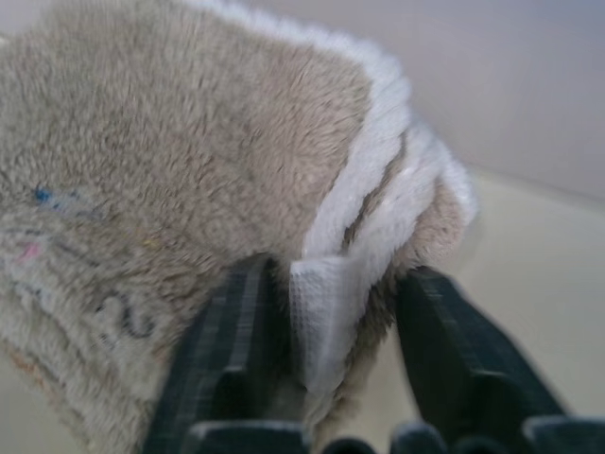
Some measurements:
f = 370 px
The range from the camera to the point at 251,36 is 4.2 inches.
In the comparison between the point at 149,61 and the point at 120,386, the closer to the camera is the point at 120,386.
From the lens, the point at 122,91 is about 4.0 inches away.
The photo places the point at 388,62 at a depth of 3.9 inches.
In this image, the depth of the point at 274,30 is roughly 4.1 inches.
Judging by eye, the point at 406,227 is 3.6 inches from the camera.
